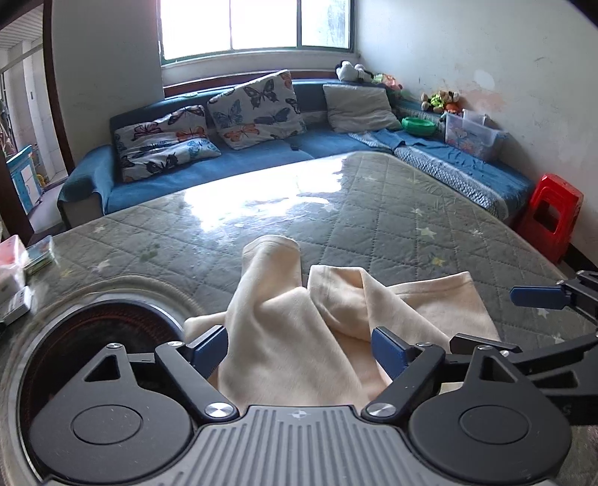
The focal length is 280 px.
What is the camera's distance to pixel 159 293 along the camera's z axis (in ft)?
0.92

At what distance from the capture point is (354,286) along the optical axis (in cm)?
26.5

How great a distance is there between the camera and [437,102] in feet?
5.84

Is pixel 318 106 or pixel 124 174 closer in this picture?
pixel 124 174

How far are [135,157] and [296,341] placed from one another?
64.19 inches

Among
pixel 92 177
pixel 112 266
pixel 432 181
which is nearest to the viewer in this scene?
pixel 112 266

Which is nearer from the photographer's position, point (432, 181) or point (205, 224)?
point (205, 224)

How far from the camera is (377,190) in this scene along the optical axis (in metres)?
0.45

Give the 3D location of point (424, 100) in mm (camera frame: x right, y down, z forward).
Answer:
(1045, -1375, 1870)

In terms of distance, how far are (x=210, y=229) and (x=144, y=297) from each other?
0.439ft

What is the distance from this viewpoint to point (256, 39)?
2.03 m

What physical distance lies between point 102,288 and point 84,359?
10.5 centimetres

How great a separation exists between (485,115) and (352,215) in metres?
1.88

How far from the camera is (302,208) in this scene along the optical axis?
40.1 centimetres

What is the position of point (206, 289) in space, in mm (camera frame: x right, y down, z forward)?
(-99, 27, 285)

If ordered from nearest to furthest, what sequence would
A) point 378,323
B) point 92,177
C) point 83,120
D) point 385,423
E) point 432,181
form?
point 385,423 → point 378,323 → point 432,181 → point 92,177 → point 83,120

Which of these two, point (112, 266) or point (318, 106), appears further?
point (318, 106)

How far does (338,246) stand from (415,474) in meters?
0.30

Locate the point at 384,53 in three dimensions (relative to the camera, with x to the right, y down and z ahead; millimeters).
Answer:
(848, -2126, 2113)

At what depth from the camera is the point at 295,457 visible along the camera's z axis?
48mm

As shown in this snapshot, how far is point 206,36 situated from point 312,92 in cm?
125.5

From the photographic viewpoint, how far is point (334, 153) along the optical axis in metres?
1.49

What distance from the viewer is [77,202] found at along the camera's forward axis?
0.92m
